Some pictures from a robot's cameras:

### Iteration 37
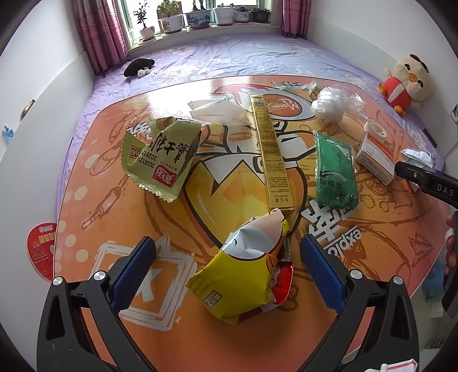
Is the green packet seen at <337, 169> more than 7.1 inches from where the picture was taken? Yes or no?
No.

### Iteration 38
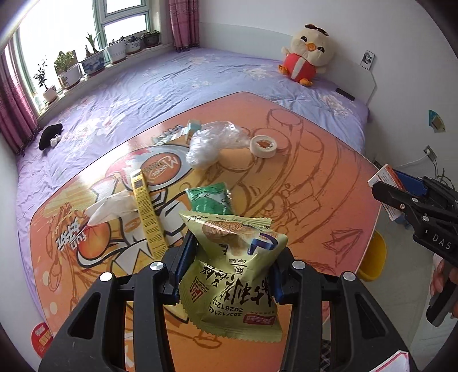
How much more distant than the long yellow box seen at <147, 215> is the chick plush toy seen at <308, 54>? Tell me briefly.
Around 25.3 inches deeper.
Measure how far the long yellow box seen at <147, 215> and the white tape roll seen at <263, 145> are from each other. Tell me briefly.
Around 7.2 inches, point to point.
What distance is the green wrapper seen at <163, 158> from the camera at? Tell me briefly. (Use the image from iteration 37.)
That's 4.3 inches.

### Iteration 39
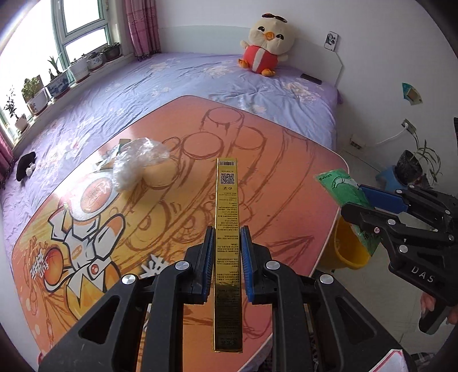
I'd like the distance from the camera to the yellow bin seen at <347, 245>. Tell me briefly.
About 26.6 inches from the camera.
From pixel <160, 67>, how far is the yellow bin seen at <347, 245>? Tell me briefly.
approx 72.5 inches
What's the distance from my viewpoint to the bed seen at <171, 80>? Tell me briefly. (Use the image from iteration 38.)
Its depth is about 39.4 inches.

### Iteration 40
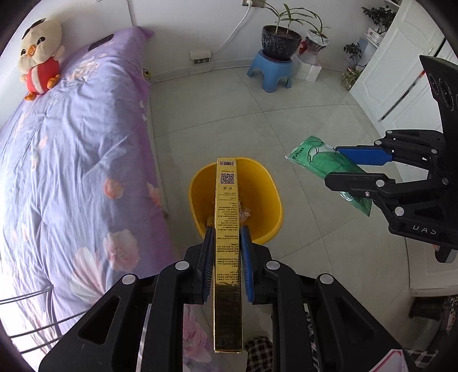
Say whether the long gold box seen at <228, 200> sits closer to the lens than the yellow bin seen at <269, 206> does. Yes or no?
Yes.
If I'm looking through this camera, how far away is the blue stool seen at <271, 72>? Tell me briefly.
Looks like 36.5 inches.
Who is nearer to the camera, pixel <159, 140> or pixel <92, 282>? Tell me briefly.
Pixel <92, 282>, it seems.

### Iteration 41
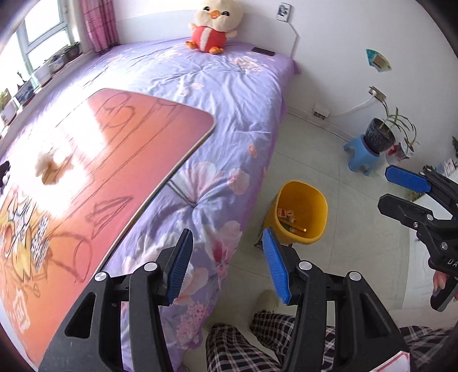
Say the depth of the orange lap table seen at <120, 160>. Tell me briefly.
Approximately 7.0 inches.
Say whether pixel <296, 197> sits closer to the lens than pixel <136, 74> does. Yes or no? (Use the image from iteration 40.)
No.

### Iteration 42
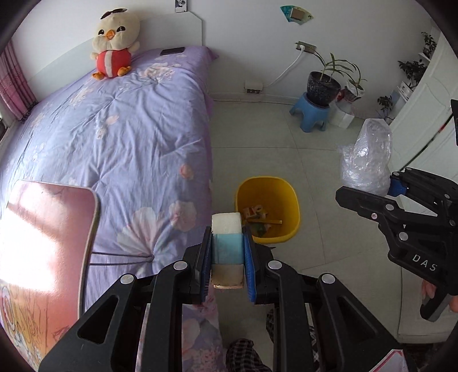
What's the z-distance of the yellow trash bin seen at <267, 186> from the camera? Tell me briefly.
That's 24.7 inches.
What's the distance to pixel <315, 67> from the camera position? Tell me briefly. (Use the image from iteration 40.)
Pixel <315, 67> sits about 40.2 inches away.
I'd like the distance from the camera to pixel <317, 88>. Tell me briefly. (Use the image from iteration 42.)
Roughly 37.0 inches.
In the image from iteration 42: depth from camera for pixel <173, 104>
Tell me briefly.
It's 22.5 inches away.
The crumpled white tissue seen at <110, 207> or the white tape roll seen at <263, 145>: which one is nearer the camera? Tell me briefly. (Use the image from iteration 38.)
The crumpled white tissue, by the look of it.
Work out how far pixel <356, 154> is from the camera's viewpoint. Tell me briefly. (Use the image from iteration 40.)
About 5.0 inches from the camera.
